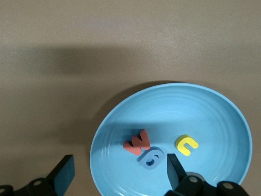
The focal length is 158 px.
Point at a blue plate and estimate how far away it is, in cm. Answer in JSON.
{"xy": [220, 123], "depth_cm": 19.4}
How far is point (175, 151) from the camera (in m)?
0.209
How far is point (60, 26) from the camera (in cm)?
16.8
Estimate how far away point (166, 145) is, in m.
0.207
